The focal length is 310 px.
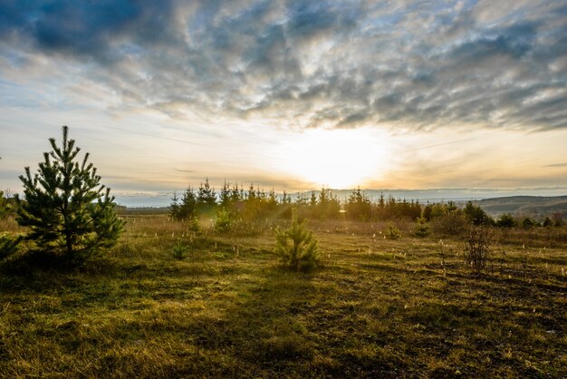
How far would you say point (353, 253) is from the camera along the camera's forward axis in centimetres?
1677

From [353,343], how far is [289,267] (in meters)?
6.83

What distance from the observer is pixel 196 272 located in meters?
11.6

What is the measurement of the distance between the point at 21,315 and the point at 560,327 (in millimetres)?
12151

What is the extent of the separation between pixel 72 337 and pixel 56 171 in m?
6.15

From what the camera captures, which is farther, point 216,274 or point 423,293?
point 216,274

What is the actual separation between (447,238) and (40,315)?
25.6m

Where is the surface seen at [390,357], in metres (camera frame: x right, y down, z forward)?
(1.94, 3.03, 5.61)

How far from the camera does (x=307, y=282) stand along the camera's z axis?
10.8m

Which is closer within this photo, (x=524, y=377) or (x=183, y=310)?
(x=524, y=377)

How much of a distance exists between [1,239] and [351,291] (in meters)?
9.80

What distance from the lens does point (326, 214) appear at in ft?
185

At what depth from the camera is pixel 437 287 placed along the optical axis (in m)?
10.3

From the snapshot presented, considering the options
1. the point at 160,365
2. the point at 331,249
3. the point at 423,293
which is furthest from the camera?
the point at 331,249

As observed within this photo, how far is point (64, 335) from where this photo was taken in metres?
5.98

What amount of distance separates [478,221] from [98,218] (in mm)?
37639

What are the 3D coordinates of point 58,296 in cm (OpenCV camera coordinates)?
(-594, 281, 820)

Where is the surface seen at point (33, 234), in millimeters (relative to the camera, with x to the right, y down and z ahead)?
(-7799, 1401, 9711)

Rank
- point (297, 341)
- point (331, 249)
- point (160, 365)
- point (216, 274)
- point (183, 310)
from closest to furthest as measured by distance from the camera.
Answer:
point (160, 365), point (297, 341), point (183, 310), point (216, 274), point (331, 249)

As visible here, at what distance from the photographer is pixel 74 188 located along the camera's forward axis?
33.2ft

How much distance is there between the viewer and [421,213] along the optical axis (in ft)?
172

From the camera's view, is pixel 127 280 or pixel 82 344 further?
pixel 127 280

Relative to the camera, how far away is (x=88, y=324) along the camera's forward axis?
21.1 feet
